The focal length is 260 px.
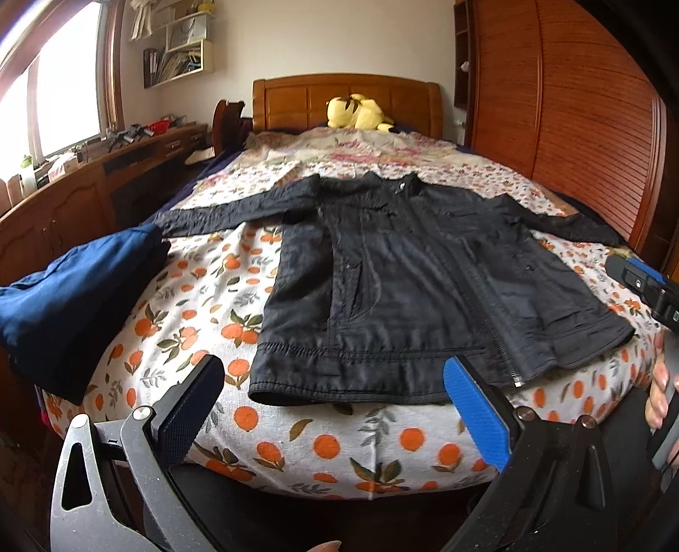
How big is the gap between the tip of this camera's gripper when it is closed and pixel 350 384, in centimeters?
7.3

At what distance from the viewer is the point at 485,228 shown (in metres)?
0.460

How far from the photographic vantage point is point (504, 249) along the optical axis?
378 mm

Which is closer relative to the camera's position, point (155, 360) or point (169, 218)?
point (155, 360)

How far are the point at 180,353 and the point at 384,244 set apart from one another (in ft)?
1.034

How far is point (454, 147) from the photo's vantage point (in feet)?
4.306

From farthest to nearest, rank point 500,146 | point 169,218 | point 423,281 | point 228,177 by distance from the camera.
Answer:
1. point 500,146
2. point 228,177
3. point 169,218
4. point 423,281

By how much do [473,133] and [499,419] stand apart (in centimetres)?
191.5

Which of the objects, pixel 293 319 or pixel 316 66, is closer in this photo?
pixel 293 319

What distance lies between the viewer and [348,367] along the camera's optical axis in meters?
0.204

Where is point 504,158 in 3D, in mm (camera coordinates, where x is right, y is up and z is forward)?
(970, 713, 1097)

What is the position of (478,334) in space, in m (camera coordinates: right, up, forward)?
(0.146, -0.048, 0.227)

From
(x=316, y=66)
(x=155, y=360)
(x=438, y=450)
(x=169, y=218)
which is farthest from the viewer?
(x=316, y=66)

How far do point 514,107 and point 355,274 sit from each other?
1.445 metres

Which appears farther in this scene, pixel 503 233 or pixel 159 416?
pixel 503 233

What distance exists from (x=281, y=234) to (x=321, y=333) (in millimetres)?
267

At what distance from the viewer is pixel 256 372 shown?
184mm

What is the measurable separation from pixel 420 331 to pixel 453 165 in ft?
3.323

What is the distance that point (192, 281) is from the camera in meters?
0.339

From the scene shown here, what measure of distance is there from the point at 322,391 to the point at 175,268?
320 millimetres

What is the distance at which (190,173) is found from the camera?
51.51 inches

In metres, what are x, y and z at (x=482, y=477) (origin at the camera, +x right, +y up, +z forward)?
(0.126, -0.160, 0.146)

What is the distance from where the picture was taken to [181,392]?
0.251 feet

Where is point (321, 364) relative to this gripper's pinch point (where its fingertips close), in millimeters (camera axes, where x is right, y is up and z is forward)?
(-8, -28, 72)

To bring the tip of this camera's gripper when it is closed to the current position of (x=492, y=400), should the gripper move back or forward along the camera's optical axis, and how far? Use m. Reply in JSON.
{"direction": "back", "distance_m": 0.059}

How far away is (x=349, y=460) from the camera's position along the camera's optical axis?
0.162 metres

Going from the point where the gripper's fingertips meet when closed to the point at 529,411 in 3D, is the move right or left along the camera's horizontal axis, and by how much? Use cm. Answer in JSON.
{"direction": "right", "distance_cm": 6.5}
